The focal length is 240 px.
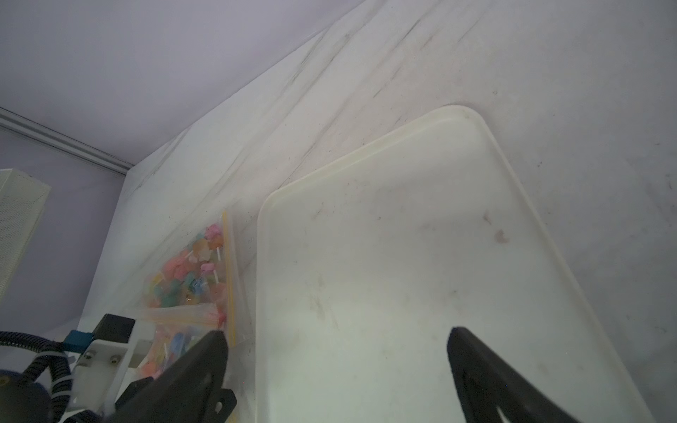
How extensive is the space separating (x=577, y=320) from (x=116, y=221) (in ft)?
2.765

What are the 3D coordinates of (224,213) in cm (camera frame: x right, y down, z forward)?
(-17.3, 1.0, 37.5)

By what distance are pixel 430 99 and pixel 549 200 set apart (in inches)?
5.64

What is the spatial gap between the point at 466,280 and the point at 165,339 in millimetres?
385

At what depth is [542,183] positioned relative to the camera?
0.597ft

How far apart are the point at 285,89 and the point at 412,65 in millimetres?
218

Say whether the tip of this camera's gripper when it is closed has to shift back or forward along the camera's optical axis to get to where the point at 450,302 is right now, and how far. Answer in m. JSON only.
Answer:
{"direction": "forward", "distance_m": 0.090}

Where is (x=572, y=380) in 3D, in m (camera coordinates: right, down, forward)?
(0.141, 0.096, 0.140)

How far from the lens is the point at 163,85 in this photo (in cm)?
50.3

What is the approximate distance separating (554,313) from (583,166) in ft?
0.334

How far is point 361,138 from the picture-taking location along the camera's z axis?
289mm

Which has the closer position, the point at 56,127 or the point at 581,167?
the point at 581,167

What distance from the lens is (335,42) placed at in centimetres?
38.1

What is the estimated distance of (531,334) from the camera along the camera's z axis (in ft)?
0.510

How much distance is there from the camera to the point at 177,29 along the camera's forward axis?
1.370 ft

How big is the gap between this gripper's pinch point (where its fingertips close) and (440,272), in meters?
0.134

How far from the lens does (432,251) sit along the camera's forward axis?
0.204m

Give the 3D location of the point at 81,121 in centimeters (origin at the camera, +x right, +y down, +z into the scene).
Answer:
(-60.1, -19.0, 56.2)

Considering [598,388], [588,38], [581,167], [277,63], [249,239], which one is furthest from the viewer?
[277,63]

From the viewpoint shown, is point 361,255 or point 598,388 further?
point 361,255

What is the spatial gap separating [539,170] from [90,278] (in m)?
0.882

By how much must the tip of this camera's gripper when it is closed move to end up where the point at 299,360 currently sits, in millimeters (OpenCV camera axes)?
(-34, 91, 138)

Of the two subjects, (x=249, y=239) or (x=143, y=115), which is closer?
(x=249, y=239)

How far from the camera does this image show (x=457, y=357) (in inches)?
3.52

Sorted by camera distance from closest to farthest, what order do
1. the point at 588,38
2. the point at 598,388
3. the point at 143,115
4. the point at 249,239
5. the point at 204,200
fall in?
the point at 598,388 < the point at 588,38 < the point at 249,239 < the point at 204,200 < the point at 143,115

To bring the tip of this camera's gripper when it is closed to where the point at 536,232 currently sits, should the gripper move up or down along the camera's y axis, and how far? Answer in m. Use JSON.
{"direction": "up", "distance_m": 0.033}

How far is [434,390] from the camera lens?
17.3 centimetres
